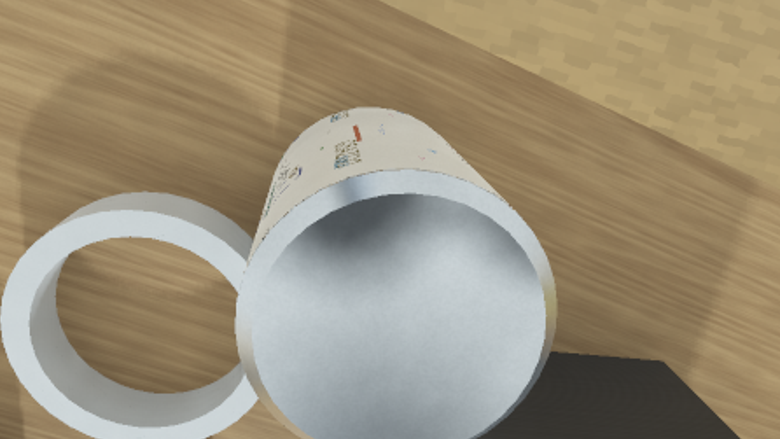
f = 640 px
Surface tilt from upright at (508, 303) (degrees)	90°
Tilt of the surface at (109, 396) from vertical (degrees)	0°
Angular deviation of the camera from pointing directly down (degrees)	18°
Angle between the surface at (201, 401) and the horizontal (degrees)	90°
